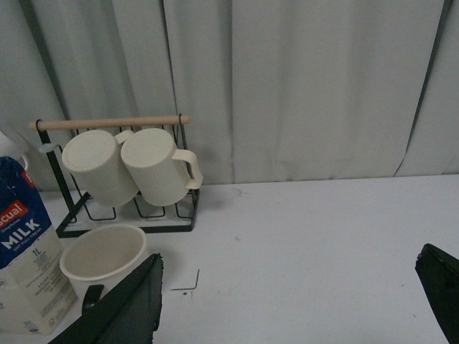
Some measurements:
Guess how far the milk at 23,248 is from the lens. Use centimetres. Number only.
31.8

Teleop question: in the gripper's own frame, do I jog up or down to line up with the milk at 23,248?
down

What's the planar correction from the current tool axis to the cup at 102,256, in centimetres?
20.3 left, then 21.3 down

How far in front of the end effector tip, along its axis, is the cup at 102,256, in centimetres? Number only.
22.7

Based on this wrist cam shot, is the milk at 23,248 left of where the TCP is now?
yes

